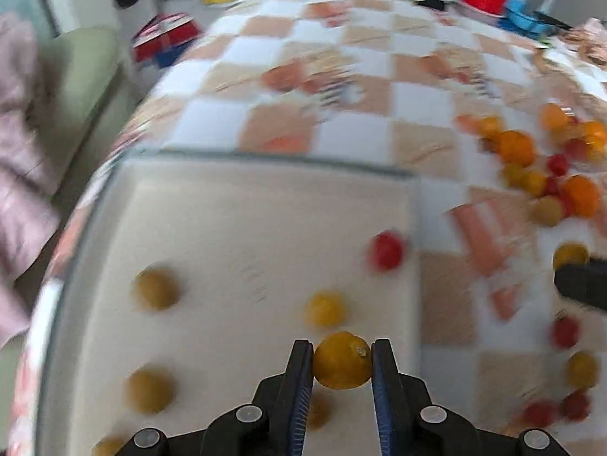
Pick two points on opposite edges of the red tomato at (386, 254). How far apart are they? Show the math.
Actual size ≈ 2.5 cm
Endpoints: (386, 230), (386, 271)
Size in the image = 271 − 230 = 41 px
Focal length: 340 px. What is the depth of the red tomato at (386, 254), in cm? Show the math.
Depth = focal length × actual size / size in the image = 340 × 2.5 / 41 = 20.7 cm
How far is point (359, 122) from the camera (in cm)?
27.6
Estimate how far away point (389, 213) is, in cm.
23.0
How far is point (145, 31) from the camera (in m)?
0.99
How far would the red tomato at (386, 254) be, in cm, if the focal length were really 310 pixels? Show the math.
Depth = focal length × actual size / size in the image = 310 × 2.5 / 41 = 18.9 cm
